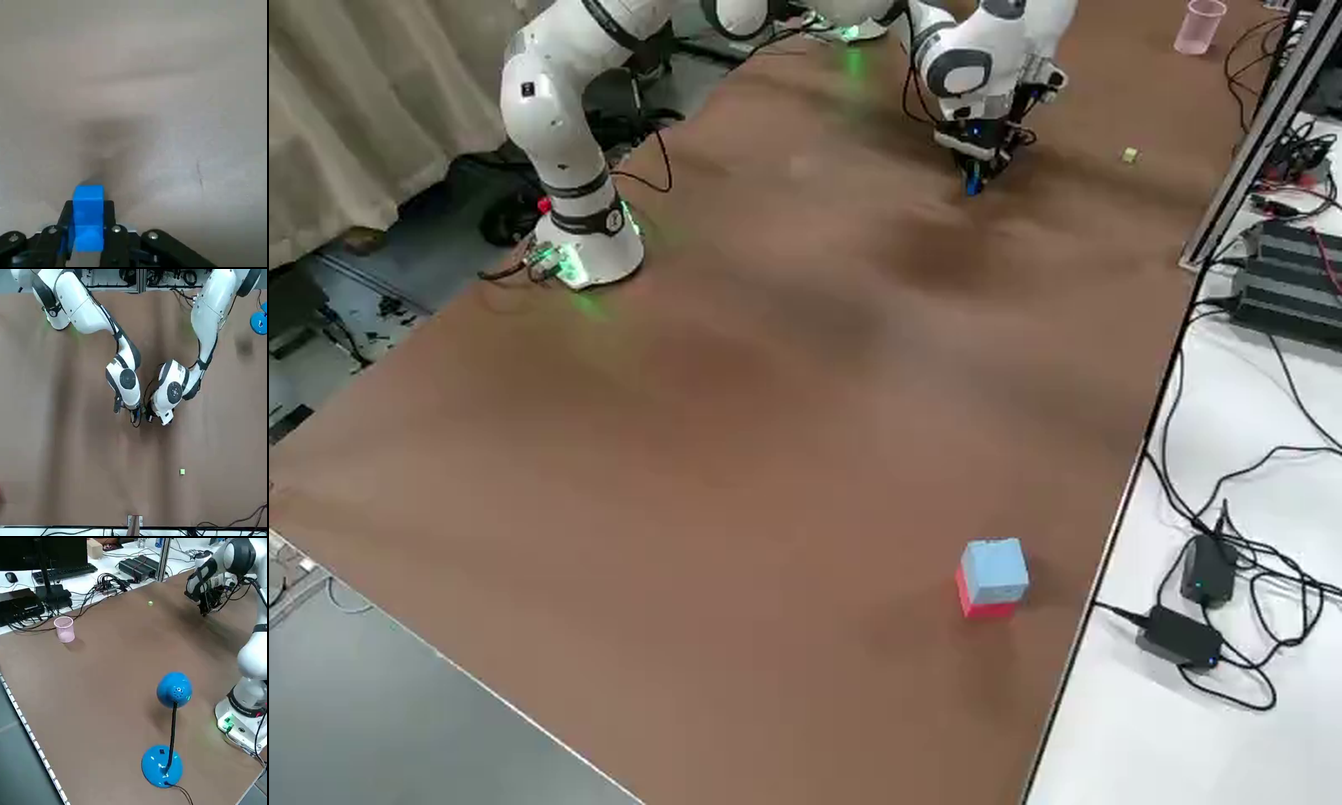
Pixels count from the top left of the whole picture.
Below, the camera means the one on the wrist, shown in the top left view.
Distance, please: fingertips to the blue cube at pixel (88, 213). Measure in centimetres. 2.2
